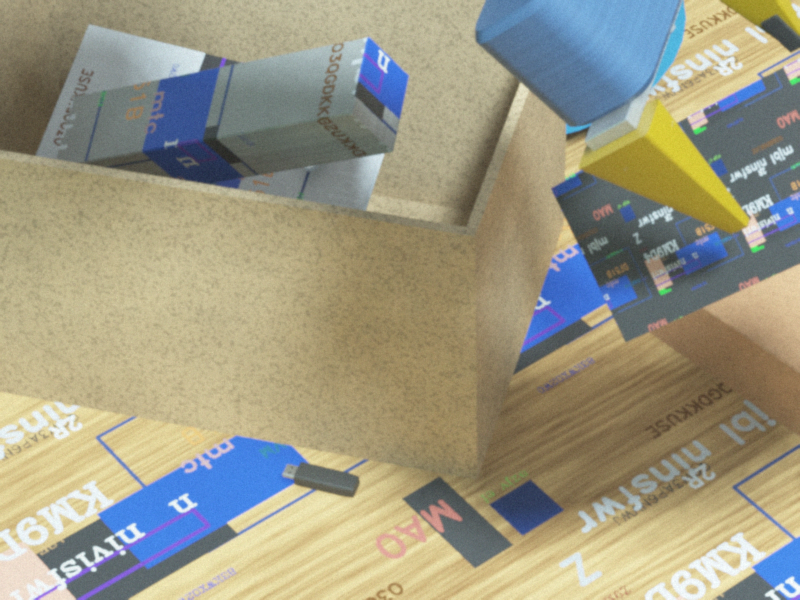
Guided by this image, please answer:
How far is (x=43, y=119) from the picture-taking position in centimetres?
157.5

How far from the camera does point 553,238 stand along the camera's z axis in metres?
1.54

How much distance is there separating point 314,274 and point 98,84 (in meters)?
0.20

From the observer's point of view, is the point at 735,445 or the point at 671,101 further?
the point at 671,101

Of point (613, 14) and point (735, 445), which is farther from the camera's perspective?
point (735, 445)

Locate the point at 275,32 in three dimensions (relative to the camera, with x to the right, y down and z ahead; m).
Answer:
(-0.068, -0.146, 1.519)

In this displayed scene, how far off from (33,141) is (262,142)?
24.8cm

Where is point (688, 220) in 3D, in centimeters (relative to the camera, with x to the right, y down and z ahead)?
(11.4, -3.1, 109.7)

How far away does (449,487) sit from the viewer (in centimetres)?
142.6

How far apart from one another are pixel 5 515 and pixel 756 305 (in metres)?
0.40

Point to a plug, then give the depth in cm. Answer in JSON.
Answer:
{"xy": [323, 479], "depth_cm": 142.2}

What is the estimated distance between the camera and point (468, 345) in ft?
4.47

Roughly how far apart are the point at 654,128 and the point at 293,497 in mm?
465

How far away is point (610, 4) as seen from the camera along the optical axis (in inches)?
39.90

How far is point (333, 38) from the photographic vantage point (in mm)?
1511

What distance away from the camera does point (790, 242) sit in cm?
106.9

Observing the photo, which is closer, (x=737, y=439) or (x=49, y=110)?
(x=737, y=439)

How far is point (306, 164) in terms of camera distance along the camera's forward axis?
1.37 m
